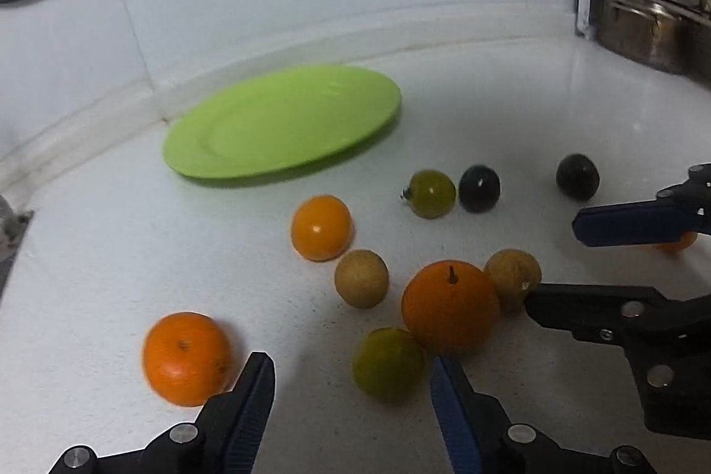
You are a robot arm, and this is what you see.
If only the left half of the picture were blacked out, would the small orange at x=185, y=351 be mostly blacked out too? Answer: Yes
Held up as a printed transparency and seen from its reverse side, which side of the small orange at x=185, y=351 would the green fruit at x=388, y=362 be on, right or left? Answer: Left
